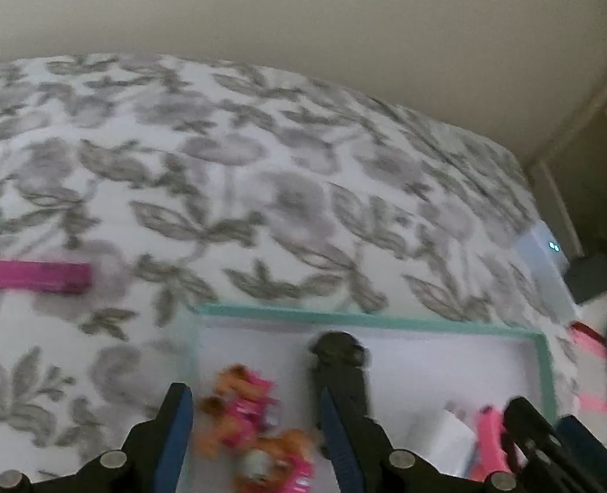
For the spot at x=538, y=298 versus the spot at x=343, y=71, closer to the camera is the spot at x=538, y=298.
For the spot at x=430, y=204 versus the spot at x=73, y=345, closer to the camera is the spot at x=73, y=345.
For the spot at x=41, y=85 versus the spot at x=463, y=402, closer to the camera is the spot at x=463, y=402.
Looking through the camera, the spot at x=456, y=269 is about 30.3 centimeters away.
From the spot at x=343, y=71 to the spot at x=430, y=204 it is 21.9 centimeters.
In the real scene, the spot at x=41, y=85 and the spot at x=463, y=402 are separated by 51.6 centimeters, point to point.
Straight-line distance, the spot at x=73, y=345 to the spot at x=538, y=298: 43.2 centimeters.
